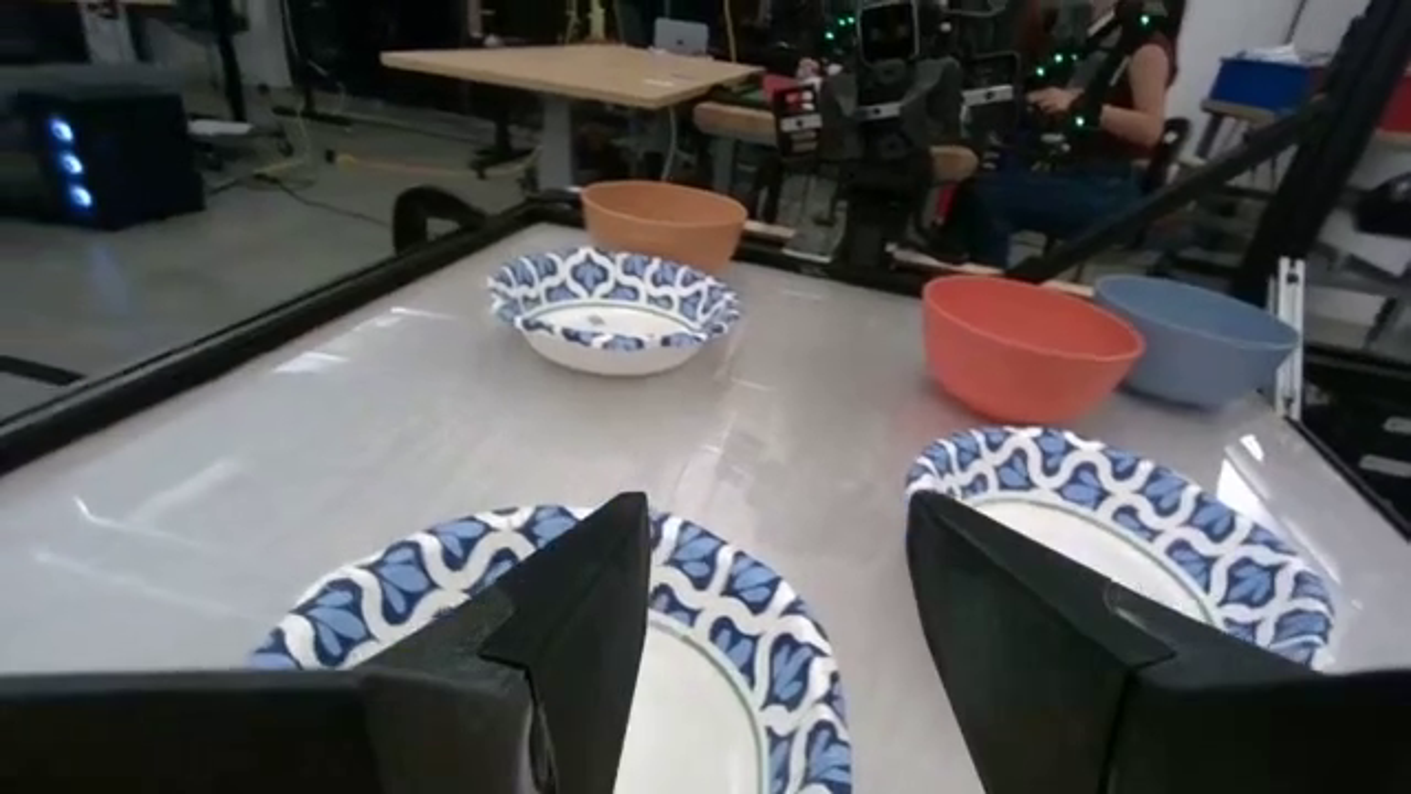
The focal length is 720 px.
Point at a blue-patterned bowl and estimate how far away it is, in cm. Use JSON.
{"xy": [1226, 565], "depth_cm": 39.4}
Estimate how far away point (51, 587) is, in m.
0.28
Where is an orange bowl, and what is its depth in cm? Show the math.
Position in the image: (1030, 351)
Edges: (925, 332), (1125, 376)
Apparent size = √((1125 - 925)² + (376 - 332)²) = 205 px
Actual size ≈ 14.3 cm
Depth = focal length · actual size / apparent size = 720 · 14.3 / 205 = 50.2 cm
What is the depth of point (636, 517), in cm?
9.7
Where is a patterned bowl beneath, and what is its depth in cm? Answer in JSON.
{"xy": [620, 312], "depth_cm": 64.9}
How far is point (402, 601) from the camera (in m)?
0.28
